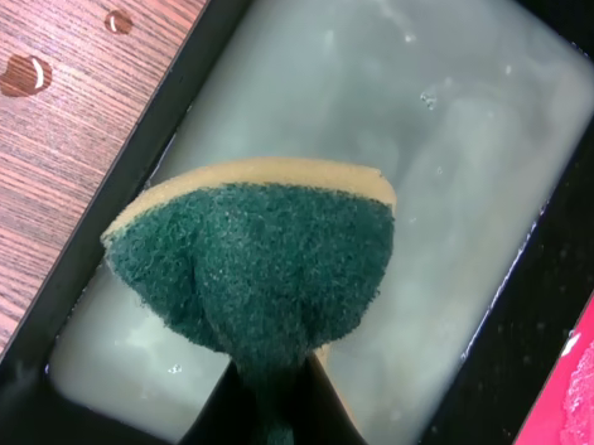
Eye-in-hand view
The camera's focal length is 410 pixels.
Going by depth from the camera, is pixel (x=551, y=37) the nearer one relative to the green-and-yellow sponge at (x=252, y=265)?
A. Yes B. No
B. No
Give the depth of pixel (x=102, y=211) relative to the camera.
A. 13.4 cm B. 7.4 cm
A. 13.4 cm
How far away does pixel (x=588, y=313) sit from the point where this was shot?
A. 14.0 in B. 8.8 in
B. 8.8 in
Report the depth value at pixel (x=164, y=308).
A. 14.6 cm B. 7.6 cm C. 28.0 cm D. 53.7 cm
B. 7.6 cm
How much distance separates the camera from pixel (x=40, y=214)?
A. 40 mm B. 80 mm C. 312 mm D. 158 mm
D. 158 mm
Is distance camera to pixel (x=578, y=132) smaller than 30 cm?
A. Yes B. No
A. Yes
